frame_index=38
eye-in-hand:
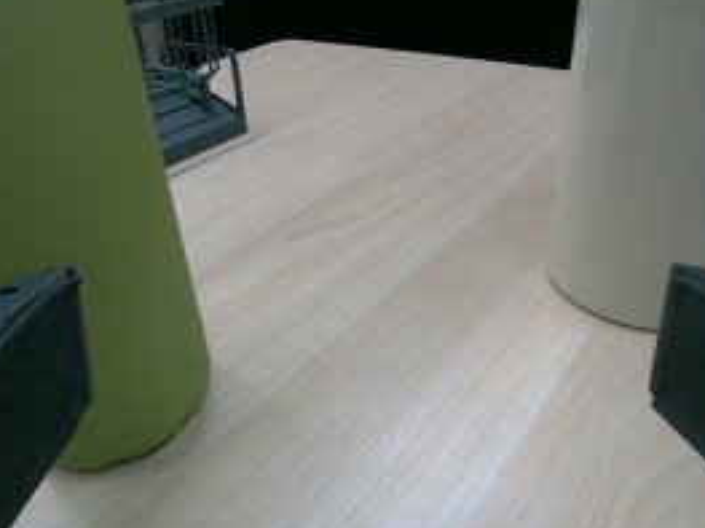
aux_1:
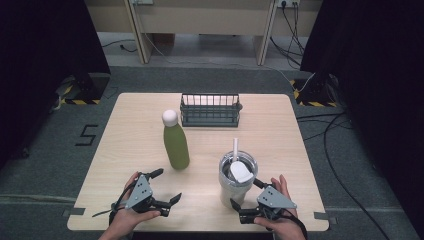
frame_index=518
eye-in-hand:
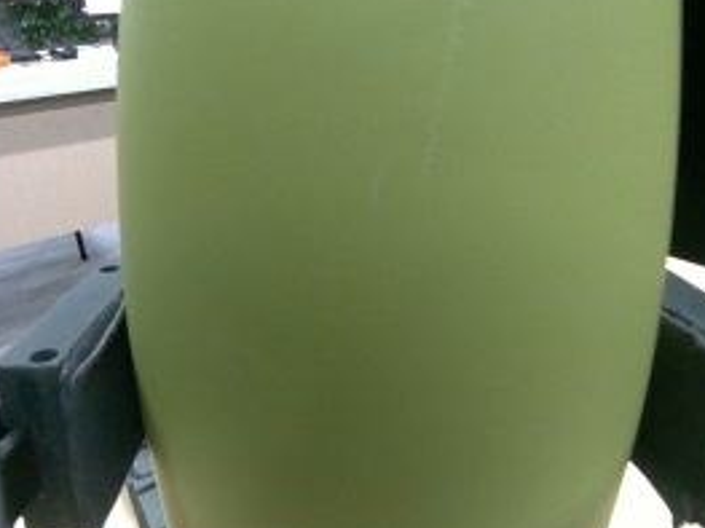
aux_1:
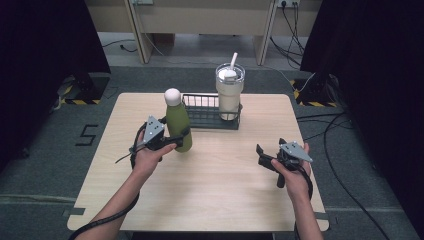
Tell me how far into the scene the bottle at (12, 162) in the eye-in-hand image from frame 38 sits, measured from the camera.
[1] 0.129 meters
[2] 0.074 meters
[1] 0.129 meters
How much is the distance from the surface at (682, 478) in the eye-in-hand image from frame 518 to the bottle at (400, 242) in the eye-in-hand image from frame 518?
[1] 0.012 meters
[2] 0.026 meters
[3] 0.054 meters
[3] 0.054 meters
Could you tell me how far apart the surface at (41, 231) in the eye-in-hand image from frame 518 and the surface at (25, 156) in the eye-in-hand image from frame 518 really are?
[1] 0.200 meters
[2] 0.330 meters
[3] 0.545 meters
[1] 0.200 meters
